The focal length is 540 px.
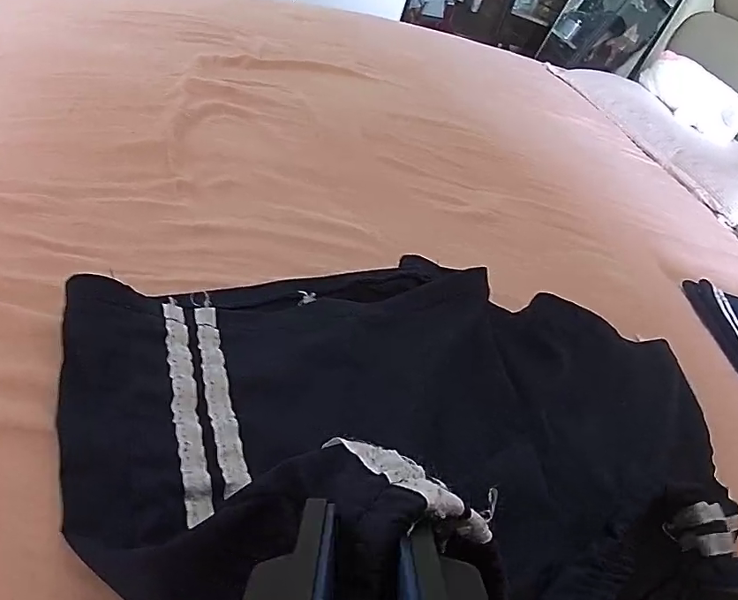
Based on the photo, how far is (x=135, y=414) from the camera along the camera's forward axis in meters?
0.208

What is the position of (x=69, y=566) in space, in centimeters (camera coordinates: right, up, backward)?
(-10.6, -9.0, -15.2)

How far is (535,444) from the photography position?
254 millimetres

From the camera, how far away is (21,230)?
0.277 metres

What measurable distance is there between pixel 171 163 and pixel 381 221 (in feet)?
0.522

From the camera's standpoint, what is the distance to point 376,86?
63.5 cm

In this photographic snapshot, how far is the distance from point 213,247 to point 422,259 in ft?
0.436

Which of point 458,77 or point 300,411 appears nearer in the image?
point 300,411

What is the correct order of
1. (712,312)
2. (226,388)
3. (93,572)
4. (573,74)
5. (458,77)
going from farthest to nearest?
(573,74), (458,77), (712,312), (226,388), (93,572)

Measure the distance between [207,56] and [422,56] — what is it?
396 millimetres

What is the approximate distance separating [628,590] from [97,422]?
23.7 centimetres

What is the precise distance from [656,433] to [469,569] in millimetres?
245

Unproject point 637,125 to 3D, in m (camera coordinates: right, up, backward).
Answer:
(0.517, 0.354, -0.932)

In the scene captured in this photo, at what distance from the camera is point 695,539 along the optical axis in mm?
200

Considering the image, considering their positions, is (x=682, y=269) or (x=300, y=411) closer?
(x=300, y=411)

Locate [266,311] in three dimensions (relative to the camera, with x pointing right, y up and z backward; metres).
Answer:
(-0.053, -0.005, -0.277)

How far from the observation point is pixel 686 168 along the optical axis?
0.806 meters

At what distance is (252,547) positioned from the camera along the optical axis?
13.5 centimetres

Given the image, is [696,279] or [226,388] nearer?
[226,388]

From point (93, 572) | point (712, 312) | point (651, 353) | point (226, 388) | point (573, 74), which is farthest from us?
point (573, 74)

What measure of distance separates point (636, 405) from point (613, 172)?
1.556 ft

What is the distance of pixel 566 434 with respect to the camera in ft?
0.870

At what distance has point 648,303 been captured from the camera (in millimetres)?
416
